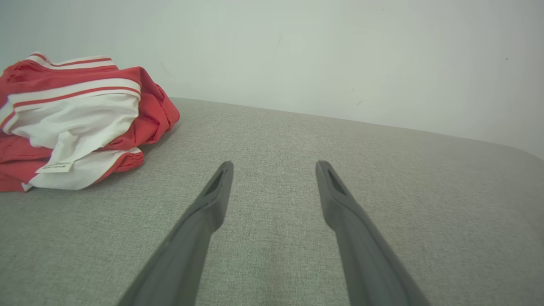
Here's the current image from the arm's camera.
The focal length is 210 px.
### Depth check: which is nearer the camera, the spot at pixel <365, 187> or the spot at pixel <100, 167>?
the spot at pixel <100, 167>

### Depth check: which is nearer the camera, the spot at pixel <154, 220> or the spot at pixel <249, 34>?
the spot at pixel <154, 220>

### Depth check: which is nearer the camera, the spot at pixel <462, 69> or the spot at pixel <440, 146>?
the spot at pixel <440, 146>

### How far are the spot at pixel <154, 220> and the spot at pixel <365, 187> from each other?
24.0cm

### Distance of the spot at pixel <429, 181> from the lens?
28.3cm

